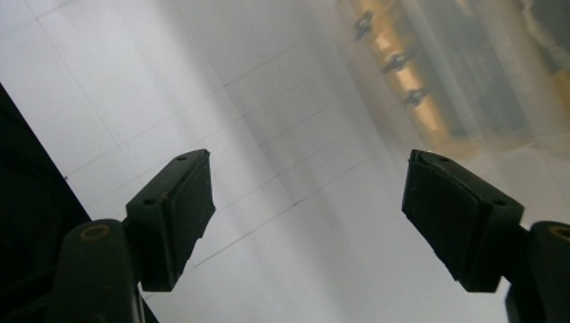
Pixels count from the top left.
Q: how far is pixel 276,59 from pixel 191,171 in real life
A: About 19.5 cm
Q: Pixel 116,15 is how far from the camera?
A: About 24.1 cm
Q: how far behind pixel 191,171, depth-wise, is pixel 54,120?
A: About 14.8 cm
Q: How far away does pixel 276,59 sit from the point where this was shot?
A: About 25.9 cm
Q: Is pixel 296,275 farther from the camera than pixel 26,271, or is it the other way around?
A: Pixel 26,271
Q: distance camera pixel 53,100
A: About 23.5 cm
